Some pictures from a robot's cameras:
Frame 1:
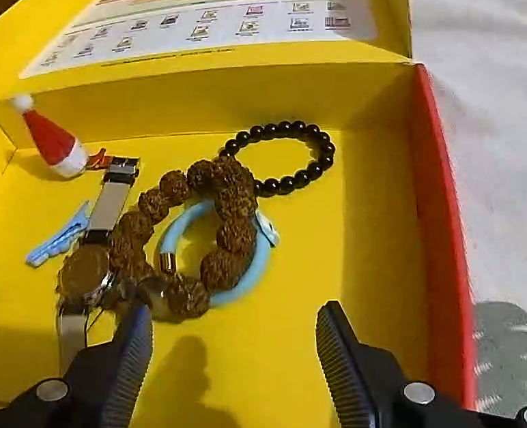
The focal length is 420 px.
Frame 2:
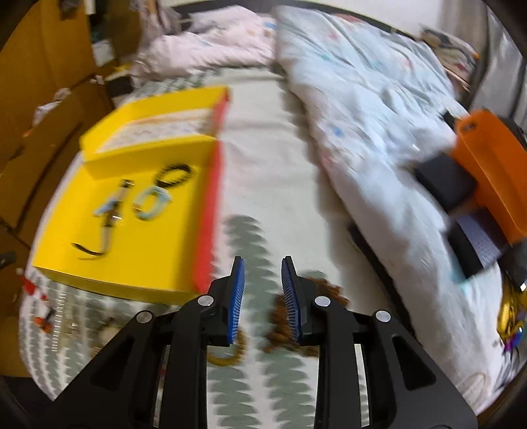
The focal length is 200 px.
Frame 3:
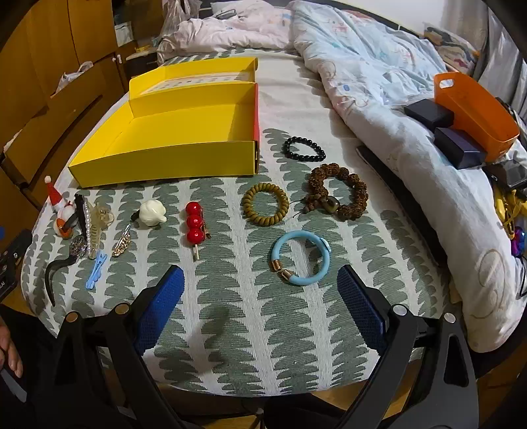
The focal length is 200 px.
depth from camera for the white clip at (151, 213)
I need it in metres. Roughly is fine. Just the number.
0.22
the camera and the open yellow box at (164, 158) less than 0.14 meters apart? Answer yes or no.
No
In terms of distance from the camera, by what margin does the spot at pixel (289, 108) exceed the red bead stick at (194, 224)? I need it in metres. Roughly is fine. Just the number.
0.18
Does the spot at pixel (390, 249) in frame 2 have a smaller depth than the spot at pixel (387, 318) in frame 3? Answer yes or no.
No
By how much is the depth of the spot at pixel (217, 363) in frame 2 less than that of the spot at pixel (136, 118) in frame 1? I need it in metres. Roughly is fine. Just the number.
0.11
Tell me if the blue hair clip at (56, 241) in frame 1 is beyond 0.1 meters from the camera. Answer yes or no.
Yes
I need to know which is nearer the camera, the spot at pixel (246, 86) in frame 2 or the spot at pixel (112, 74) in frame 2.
spot at pixel (246, 86) in frame 2
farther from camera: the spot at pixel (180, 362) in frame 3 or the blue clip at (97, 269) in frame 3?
blue clip at (97, 269) in frame 3
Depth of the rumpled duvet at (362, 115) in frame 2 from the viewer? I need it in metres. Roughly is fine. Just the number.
0.34
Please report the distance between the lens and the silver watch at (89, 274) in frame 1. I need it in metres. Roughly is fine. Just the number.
0.22
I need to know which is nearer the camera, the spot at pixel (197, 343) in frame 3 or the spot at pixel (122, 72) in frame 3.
spot at pixel (197, 343) in frame 3
